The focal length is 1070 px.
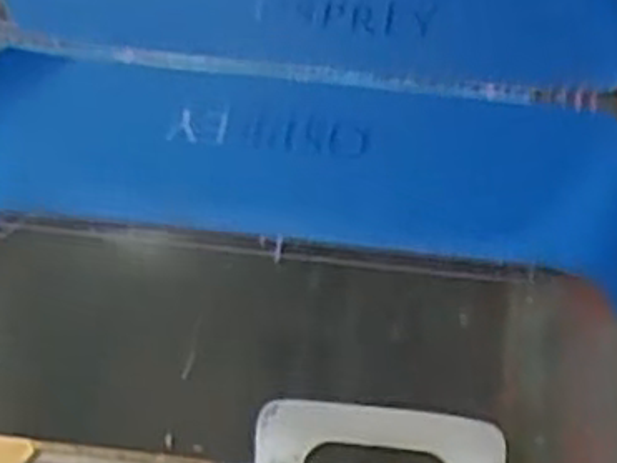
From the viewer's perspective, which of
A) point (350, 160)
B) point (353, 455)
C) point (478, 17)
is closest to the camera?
point (353, 455)

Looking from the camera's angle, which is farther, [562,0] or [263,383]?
[562,0]

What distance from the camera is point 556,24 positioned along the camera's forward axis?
74.3 centimetres

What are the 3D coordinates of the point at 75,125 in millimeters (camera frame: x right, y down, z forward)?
(-143, -65, 656)

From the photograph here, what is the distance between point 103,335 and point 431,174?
219mm

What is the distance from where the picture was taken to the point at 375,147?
66.6 cm

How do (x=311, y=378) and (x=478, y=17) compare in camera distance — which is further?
(x=478, y=17)

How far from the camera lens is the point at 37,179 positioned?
2.081 feet

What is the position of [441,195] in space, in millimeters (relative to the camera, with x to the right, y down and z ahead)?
(80, -21, 641)

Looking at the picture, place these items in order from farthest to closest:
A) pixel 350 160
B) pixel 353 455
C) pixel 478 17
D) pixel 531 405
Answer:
pixel 478 17, pixel 350 160, pixel 531 405, pixel 353 455

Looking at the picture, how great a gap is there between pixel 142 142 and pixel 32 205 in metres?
0.076

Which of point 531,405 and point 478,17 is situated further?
point 478,17

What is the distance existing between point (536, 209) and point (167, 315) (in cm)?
22.8

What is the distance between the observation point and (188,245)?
61.6 centimetres

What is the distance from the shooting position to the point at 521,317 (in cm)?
61.4

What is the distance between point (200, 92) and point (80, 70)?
7.9cm

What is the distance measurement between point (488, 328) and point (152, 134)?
9.21 inches

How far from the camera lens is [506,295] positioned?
0.618 meters

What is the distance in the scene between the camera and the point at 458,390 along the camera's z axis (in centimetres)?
60.4

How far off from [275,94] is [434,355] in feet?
0.636

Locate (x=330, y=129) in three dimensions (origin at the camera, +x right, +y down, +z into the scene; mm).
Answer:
(14, -64, 671)

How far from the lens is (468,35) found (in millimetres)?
722

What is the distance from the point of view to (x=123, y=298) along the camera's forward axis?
0.605 m
